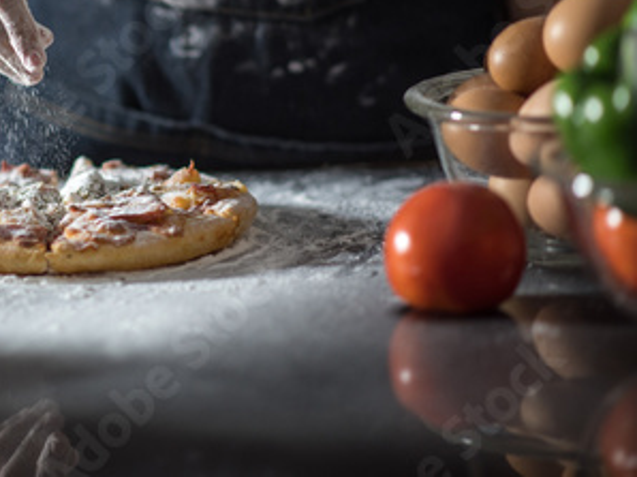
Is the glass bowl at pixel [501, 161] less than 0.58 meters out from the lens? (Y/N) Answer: N
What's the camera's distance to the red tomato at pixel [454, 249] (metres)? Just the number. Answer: 1.019
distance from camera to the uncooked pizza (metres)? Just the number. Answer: 1.188
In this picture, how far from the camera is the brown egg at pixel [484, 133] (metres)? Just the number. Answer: 1.073
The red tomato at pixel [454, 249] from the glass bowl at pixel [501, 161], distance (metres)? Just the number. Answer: 0.079
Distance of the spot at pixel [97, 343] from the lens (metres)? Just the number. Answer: 1.031
